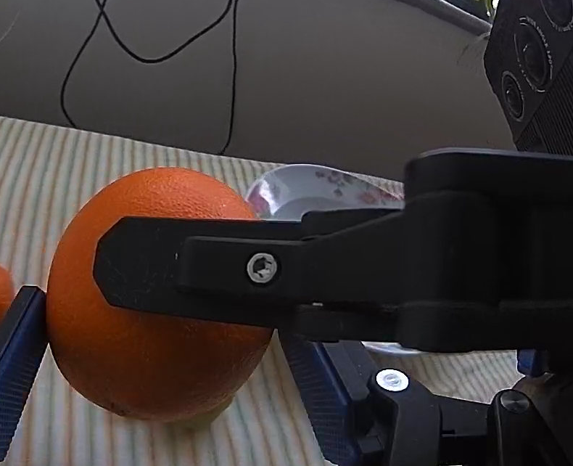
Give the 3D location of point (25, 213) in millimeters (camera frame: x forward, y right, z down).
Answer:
(244, -161, -10)

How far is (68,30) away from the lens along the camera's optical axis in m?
0.424

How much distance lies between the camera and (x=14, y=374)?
0.078 meters

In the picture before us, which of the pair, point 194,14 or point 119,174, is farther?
point 194,14

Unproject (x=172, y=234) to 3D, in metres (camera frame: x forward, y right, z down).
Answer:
(0.080, -0.021, 0.000)

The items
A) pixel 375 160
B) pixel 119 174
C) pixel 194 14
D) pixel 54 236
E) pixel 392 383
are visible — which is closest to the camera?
pixel 392 383

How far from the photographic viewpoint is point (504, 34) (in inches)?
4.90

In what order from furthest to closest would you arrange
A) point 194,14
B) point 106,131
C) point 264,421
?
point 106,131
point 194,14
point 264,421

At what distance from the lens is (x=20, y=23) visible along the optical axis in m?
0.397

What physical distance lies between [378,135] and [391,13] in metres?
0.190

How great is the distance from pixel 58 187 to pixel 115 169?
4.8 centimetres

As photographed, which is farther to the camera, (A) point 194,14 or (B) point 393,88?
(B) point 393,88

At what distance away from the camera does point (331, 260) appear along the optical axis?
0.060m

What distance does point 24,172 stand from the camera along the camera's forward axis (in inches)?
10.49

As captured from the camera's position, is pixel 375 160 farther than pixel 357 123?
Yes

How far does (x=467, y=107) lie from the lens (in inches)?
26.72

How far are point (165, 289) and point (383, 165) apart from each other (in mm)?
665

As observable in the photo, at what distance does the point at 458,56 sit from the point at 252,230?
0.652 m

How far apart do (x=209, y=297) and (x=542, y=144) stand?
108 millimetres

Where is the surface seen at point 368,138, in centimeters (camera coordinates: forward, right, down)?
(66.2, 12.9, -13.8)

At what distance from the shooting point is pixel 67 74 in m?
0.459

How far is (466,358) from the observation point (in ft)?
1.018

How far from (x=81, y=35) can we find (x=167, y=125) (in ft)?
0.543
